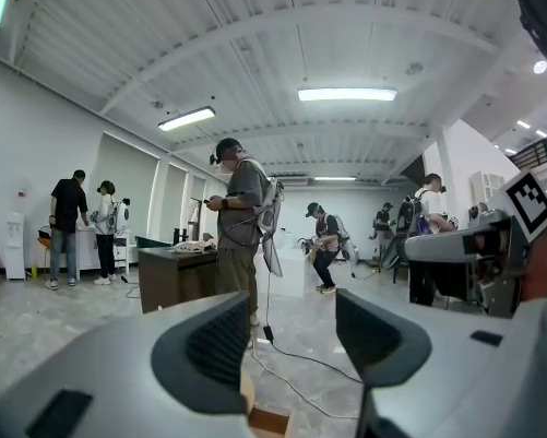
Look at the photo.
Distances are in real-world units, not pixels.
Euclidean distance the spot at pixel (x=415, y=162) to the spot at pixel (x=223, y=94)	4.3 m
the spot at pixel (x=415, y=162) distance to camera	3.0 m
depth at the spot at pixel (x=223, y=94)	2.1 m
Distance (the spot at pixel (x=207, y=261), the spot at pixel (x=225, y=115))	2.5 m
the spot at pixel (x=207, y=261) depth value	1.3 m
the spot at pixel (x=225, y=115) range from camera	2.6 m
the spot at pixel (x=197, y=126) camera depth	2.9 m
